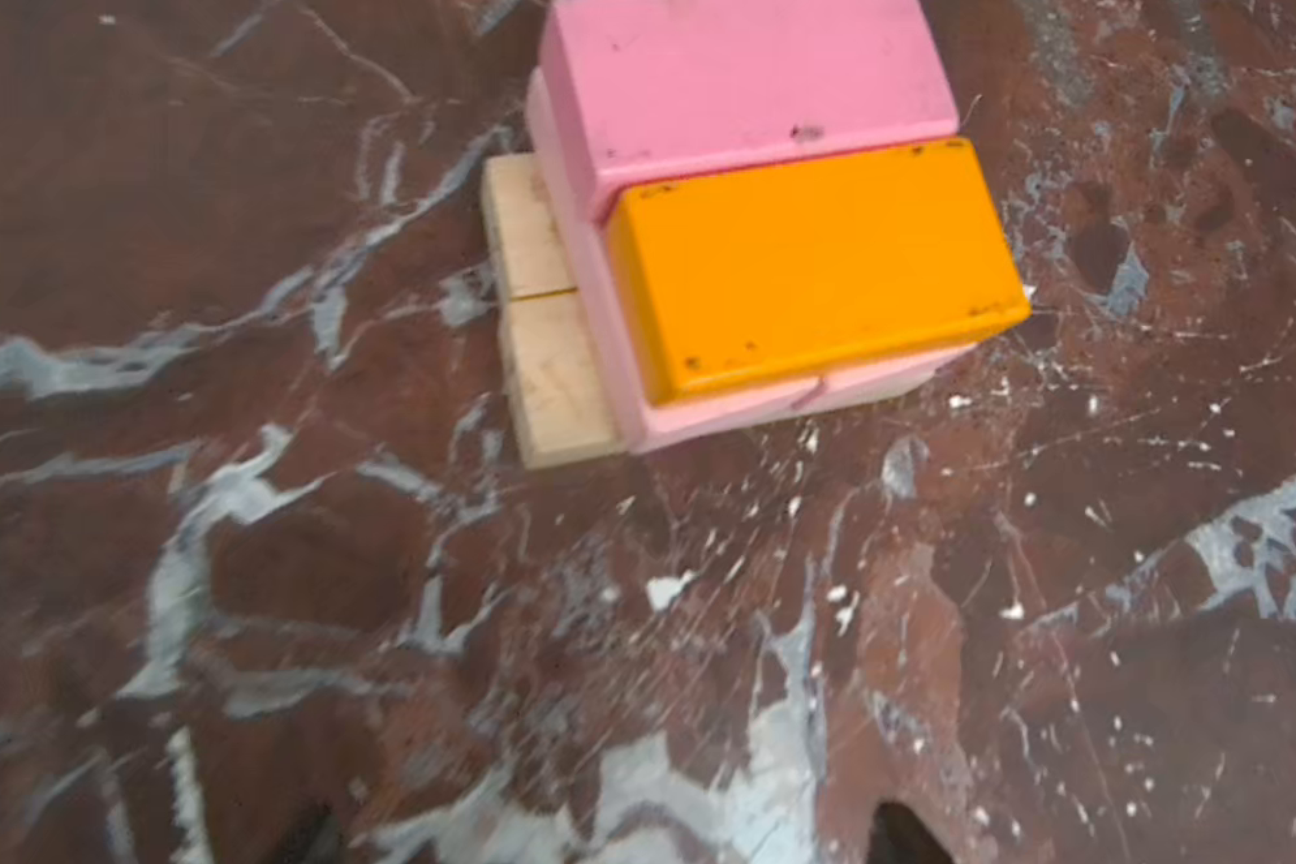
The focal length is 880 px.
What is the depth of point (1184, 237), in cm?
19.8
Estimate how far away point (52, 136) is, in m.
0.153
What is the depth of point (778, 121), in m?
0.128
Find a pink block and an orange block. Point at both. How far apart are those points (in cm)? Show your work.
Pink block: pixel (714, 77), depth ≈ 12.8 cm
Orange block: pixel (801, 267), depth ≈ 12.3 cm
Gap across the image ≈ 2.9 cm
Depth gap = 12.8 - 12.3 = 0.5 cm
Total distance = sqrt(gap across the image^2 + depth gap^2) = sqrt(2.9^2 + 0.5^2) = 2.9 cm
